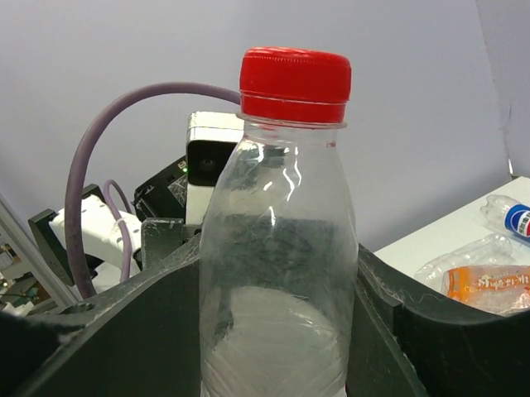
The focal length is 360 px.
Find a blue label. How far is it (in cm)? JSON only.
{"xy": [528, 221], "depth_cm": 63.8}
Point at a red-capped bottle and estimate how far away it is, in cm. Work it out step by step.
Position in the image: (277, 269)
Edge pixels: (204, 222), (354, 222)
Size in the image = 354 - 204 = 150 px
Actual size: about 4.5 cm
Distance = focal length * actual size / size in the image = 360 * 4.5 / 150 = 10.8 cm
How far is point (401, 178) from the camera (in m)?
0.834
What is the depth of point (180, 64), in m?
0.658
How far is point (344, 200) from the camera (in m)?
0.107
